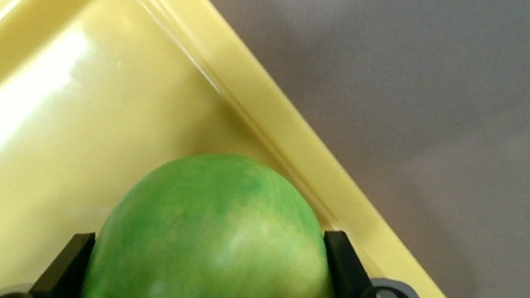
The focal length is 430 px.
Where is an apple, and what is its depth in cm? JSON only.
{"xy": [209, 252], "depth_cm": 11.1}
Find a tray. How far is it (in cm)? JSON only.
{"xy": [87, 67], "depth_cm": 17.4}
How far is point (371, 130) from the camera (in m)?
0.190
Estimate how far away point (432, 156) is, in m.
0.193
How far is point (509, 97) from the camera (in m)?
0.184
